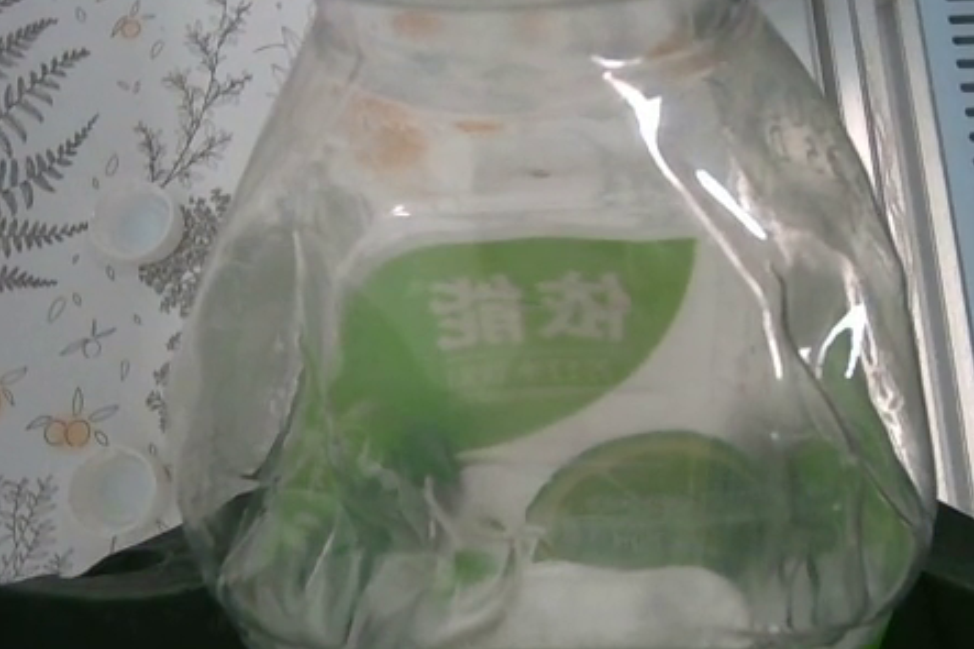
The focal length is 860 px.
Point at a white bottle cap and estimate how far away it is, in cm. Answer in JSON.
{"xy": [139, 225], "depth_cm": 33.3}
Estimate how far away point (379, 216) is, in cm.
33.7
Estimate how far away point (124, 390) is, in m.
0.320
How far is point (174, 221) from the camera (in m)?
0.330
